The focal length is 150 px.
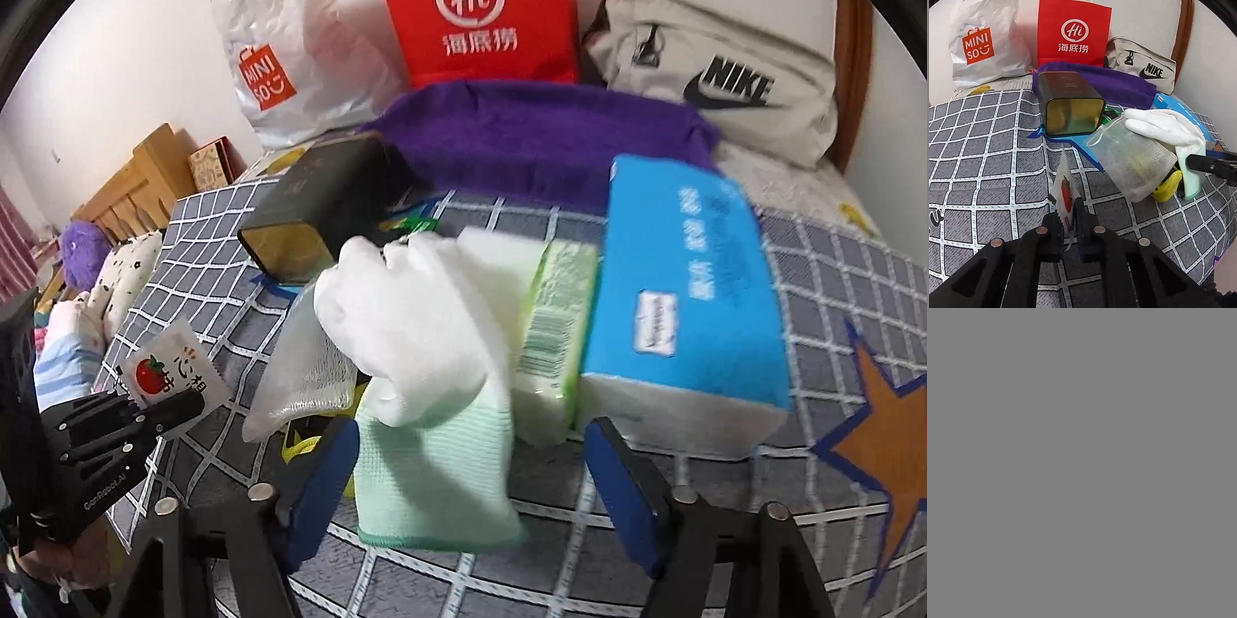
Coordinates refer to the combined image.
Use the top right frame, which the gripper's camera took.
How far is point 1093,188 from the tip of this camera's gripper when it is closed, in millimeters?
36

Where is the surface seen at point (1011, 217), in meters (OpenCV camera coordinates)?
(-0.065, 0.059, 0.113)

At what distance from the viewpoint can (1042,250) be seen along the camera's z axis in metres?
0.062

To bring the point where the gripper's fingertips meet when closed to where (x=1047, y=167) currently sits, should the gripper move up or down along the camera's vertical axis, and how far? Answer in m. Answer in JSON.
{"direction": "up", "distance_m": 0.029}

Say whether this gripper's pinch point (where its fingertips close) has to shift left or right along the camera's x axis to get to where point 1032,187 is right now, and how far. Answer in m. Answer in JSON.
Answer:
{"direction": "left", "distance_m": 0.038}

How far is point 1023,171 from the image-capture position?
0.494 ft

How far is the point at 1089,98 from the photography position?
0.175 meters

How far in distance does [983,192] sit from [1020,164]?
0.181 ft

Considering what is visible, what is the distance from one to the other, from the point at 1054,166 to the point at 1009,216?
0.075m

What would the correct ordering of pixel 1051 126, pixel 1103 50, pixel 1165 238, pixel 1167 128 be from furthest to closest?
pixel 1103 50 → pixel 1051 126 → pixel 1167 128 → pixel 1165 238

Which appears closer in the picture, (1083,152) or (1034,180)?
(1034,180)

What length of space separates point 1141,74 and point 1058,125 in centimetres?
44.5

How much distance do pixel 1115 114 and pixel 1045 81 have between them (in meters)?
0.120

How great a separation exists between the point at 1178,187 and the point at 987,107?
0.338m

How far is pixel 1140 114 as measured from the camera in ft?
0.589

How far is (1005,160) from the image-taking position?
15.6 centimetres

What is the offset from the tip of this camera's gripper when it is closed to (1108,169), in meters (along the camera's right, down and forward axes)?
(0.042, -0.027, 0.037)

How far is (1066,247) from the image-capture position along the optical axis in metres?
0.103

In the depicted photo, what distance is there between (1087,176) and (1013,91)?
9.07 inches

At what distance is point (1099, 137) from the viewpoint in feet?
0.602

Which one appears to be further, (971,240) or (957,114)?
(957,114)

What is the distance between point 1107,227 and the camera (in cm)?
12.7

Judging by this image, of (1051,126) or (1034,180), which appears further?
(1051,126)

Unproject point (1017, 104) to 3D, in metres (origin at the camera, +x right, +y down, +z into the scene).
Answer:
(-0.112, -0.089, 0.226)

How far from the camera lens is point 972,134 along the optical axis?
0.178 meters

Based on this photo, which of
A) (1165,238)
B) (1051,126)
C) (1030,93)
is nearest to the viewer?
(1165,238)

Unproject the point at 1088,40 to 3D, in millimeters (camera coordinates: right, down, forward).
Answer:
(28, -370, 365)
